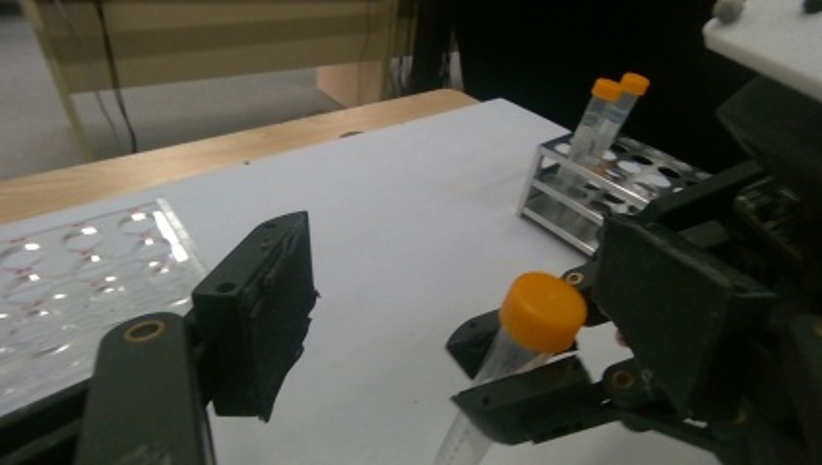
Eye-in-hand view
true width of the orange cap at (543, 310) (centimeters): 1.9
